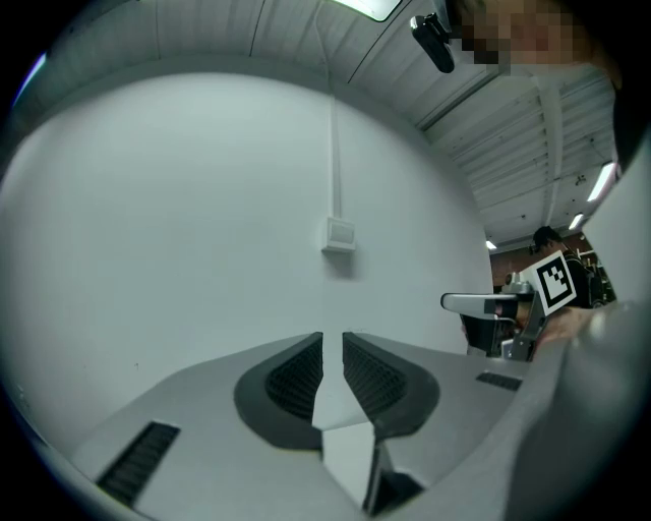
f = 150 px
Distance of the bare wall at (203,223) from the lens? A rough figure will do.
30 centimeters

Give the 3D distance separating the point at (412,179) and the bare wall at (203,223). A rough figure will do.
91 centimeters

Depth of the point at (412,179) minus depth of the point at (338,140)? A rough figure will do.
18 centimeters

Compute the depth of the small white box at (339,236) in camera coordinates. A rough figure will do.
39 centimeters

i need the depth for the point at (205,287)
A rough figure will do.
28 centimeters

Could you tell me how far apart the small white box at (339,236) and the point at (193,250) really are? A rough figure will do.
35 centimeters

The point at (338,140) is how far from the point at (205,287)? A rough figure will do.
66 centimeters

